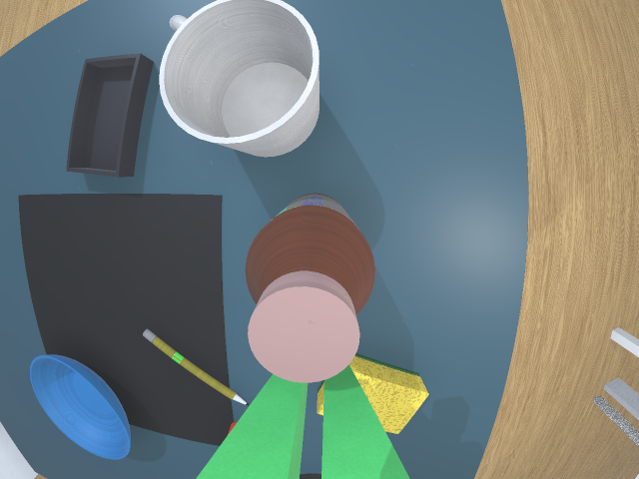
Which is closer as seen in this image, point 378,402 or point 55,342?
point 378,402

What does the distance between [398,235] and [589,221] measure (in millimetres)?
1419

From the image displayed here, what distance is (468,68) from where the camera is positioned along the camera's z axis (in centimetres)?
22.9

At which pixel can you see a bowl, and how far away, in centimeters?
[81, 405], 30.2 centimeters

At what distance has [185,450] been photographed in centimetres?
31.8

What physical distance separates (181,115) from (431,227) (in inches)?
8.39

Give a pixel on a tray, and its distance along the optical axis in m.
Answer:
(108,114), 0.233 m

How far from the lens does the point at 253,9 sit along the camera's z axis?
13.7 cm

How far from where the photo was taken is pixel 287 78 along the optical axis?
0.23 m

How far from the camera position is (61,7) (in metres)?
0.83

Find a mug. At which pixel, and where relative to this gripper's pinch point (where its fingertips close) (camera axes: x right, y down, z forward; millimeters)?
(243, 76), offset (-62, -198, 84)

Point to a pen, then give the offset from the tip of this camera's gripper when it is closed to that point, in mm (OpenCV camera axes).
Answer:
(192, 367), offset (-128, 69, 133)

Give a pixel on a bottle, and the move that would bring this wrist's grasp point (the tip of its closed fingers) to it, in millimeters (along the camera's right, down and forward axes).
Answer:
[308, 303], offset (-1, -45, -68)

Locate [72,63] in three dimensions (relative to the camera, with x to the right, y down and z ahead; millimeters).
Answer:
(-269, -192, 222)

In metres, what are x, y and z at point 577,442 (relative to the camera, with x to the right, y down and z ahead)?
(1.918, 1.510, 1.369)

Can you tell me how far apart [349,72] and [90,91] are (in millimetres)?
251

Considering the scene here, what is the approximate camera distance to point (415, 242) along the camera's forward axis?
0.856ft

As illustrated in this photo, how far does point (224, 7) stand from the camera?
0.427 feet

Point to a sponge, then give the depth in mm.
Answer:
(386, 391), 250 mm

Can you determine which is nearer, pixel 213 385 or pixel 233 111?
pixel 233 111

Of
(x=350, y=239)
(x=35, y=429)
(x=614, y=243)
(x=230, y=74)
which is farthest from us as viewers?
(x=614, y=243)

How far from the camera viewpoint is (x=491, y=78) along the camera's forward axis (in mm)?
230

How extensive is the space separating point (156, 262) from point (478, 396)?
1.242 ft
